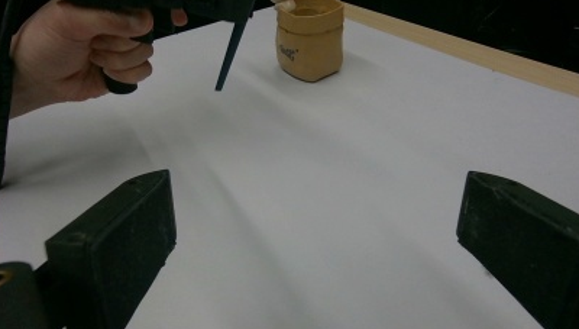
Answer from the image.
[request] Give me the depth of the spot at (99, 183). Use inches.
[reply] Roughly 10.7 in.
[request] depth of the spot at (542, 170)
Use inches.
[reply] Roughly 9.5 in.
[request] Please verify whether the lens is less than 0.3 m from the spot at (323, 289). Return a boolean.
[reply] True
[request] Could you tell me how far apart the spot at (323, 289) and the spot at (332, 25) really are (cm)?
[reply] Roughly 26.3 cm.
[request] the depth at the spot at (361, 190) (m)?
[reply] Roughly 0.242 m.
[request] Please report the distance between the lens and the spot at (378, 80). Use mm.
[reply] Roughly 360 mm.
